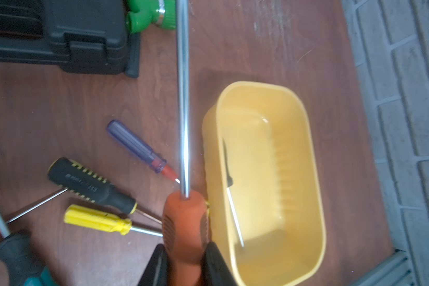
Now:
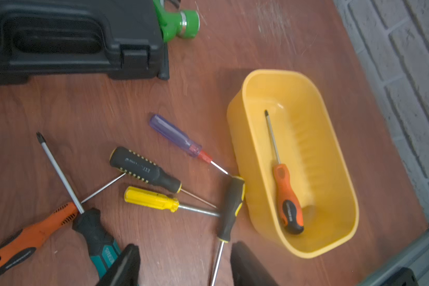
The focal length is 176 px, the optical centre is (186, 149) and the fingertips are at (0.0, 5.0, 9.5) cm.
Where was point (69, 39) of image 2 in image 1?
[1, 15]
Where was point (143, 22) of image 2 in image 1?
[100, 6]
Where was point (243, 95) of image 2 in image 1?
[217, 111]
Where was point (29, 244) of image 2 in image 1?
out of view
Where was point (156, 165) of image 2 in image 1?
[107, 183]
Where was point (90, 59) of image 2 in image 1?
[27, 46]
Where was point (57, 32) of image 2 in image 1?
out of view
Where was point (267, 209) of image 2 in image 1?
[225, 239]
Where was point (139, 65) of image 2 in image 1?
[94, 60]
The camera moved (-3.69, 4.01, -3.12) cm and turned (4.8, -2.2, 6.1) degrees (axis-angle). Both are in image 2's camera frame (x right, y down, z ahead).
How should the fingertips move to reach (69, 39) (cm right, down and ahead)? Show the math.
Match in image 1: (1, 15)
Lens distortion: small
With the camera's turn undone = (1, 15) rotated by (-4.8, 2.2, -6.1) degrees = (12, 59)
Disparity in x = 12 - 69 = -57 px
Pixels from centre = 12 - 186 = -174 px
Depth = (focal length * move right - pixels from centre * move ahead) / disparity = (176 * (-3.69) - (-174) * (-3.12)) / (-57) = (-649.44 - 542.88) / (-57) = -1192.32 / (-57) = 20.9 cm
Right of the camera ~ -14.0 cm
Down from the camera ~ -12.3 cm
Offset = (right, down, depth) - fingertips = (-14.0, -12.3, 20.9) - (0.0, 5.0, 9.5) = (-14.0, -17.3, 11.4) cm
Between the fingers? no
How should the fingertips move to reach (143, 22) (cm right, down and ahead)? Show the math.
Match in image 1: (100, 6)
Lens distortion: small
With the camera's turn undone = (100, 6) rotated by (-4.8, 2.2, -6.1) degrees = (100, 40)
Disparity in x = 100 - 143 = -43 px
Pixels from centre = 100 - 186 = -86 px
Depth = (focal length * move right - pixels from centre * move ahead) / disparity = (176 * (-3.69) - (-86) * (-3.12)) / (-43) = (-649.44 - 268.32) / (-43) = -917.76 / (-43) = 21.3 cm
Right of the camera ~ -5.3 cm
Down from the camera ~ -14.4 cm
Offset = (right, down, depth) - fingertips = (-5.3, -14.4, 21.3) - (0.0, 5.0, 9.5) = (-5.3, -19.4, 11.8) cm
Between the fingers? no
